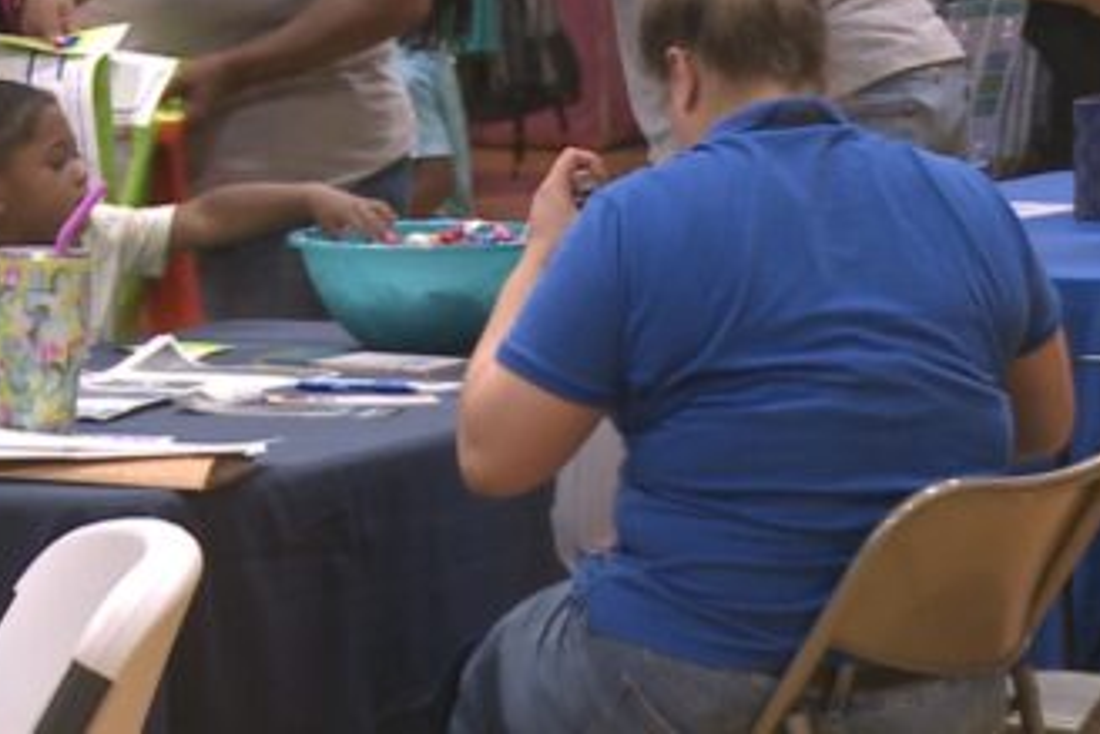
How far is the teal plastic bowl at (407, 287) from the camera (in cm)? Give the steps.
Endpoints: (289, 242), (521, 253)
Real size ~ 21.5 cm
Apparent size = sqrt((521 - 289)**2 + (253 - 242)**2) = 232 px
Focal length ~ 6570 px
Depth = focal length * real size / apparent size = 6570 * 21.5 / 232 = 608.9 cm
